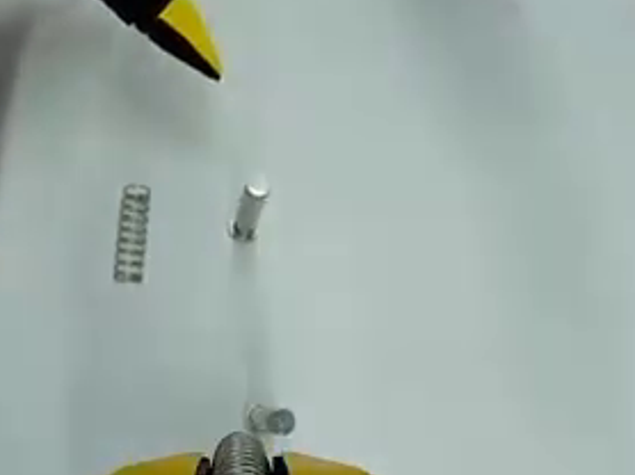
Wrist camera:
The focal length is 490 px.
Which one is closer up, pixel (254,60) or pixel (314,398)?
pixel (314,398)
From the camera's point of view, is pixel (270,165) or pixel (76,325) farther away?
pixel (270,165)
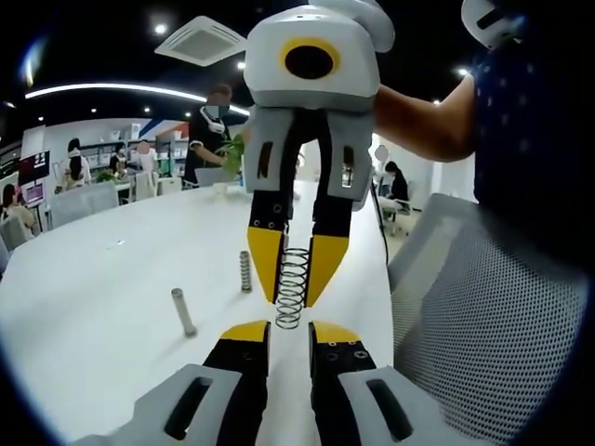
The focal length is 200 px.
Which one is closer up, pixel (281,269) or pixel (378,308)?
pixel (281,269)
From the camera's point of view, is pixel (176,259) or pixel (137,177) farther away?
pixel (137,177)
